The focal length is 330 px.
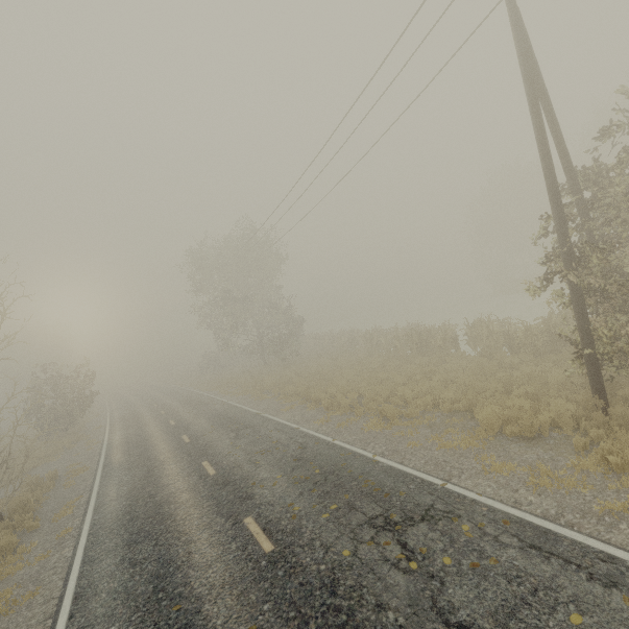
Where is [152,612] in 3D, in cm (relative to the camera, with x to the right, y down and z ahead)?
(-278, 513, 556)

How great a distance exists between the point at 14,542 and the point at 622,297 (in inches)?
732

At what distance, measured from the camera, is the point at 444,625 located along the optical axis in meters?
4.07

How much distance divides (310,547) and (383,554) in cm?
141

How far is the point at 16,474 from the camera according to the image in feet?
61.4

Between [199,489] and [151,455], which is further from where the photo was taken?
[151,455]

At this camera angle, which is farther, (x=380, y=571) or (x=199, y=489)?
(x=199, y=489)

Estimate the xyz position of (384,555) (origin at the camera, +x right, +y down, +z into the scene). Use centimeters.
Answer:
(115, 400, 543)

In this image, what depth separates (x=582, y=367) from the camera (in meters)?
8.77

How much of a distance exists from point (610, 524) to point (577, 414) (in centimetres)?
392

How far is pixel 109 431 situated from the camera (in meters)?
23.1

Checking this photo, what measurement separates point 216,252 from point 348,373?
785 inches

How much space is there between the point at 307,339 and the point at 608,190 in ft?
108

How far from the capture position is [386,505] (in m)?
6.77

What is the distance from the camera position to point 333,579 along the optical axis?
5206 mm

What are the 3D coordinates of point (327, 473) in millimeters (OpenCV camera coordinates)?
(322, 4236, 8762)

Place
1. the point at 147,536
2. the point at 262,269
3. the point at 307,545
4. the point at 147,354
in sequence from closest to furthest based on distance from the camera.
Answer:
1. the point at 307,545
2. the point at 147,536
3. the point at 262,269
4. the point at 147,354

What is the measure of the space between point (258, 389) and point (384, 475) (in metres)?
15.6

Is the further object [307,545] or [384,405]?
[384,405]

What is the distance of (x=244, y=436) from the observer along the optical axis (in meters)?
13.6

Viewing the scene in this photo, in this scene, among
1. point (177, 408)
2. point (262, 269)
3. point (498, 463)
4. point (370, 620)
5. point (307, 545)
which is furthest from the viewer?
point (262, 269)

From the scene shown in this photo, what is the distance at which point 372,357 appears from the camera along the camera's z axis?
23.6m
